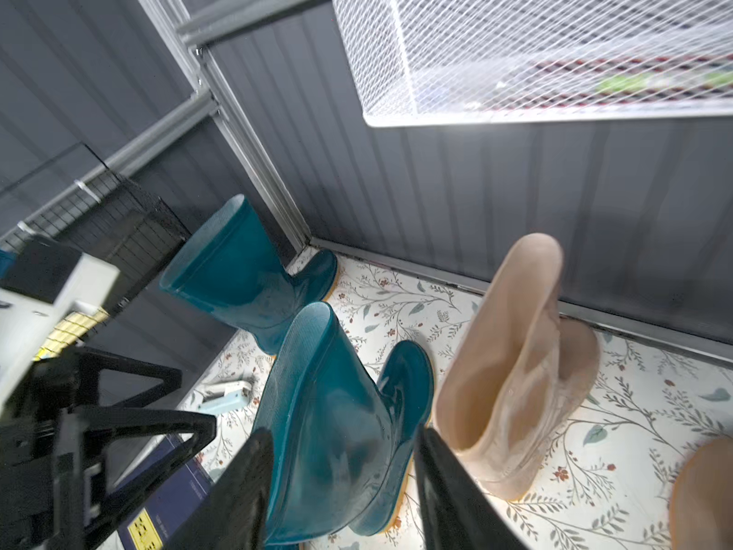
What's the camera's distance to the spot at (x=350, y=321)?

60.7 centimeters

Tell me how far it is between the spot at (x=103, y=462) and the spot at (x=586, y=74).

35.5 centimeters

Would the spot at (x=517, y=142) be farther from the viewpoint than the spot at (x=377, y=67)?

yes

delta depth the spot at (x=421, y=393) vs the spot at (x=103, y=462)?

30.2 centimeters

